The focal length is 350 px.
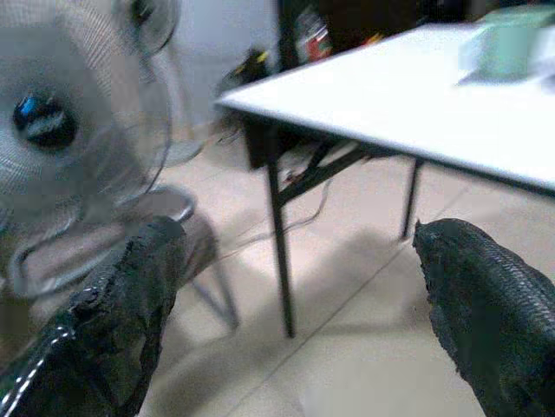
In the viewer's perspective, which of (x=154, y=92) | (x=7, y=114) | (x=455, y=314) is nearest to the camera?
(x=455, y=314)

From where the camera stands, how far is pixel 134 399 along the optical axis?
73 mm

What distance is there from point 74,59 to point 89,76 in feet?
0.116

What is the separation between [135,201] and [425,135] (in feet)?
2.181

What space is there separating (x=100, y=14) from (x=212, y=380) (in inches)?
34.01

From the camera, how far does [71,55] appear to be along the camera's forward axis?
2.020ft

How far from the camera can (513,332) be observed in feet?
0.206

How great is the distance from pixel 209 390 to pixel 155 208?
0.482 meters

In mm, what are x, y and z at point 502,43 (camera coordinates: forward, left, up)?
(478, -311, 224)

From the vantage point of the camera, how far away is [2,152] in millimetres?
603

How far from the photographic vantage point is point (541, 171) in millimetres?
289

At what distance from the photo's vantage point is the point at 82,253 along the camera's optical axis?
78.9 cm

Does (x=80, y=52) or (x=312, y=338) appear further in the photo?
(x=312, y=338)

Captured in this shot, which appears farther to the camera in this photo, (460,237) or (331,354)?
(331,354)

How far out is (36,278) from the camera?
0.742m

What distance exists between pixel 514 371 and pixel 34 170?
2.493ft

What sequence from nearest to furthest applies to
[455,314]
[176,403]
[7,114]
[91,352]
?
[91,352]
[455,314]
[7,114]
[176,403]

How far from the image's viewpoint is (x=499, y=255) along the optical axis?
0.073 meters

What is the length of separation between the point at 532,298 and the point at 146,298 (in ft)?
0.245

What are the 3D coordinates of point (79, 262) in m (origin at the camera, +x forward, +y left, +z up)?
(0.762, 0.431, -0.124)

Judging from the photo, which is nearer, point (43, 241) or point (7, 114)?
point (7, 114)

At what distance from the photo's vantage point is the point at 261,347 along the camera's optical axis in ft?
3.174

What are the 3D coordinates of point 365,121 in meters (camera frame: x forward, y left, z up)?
(0.440, -0.112, 0.107)
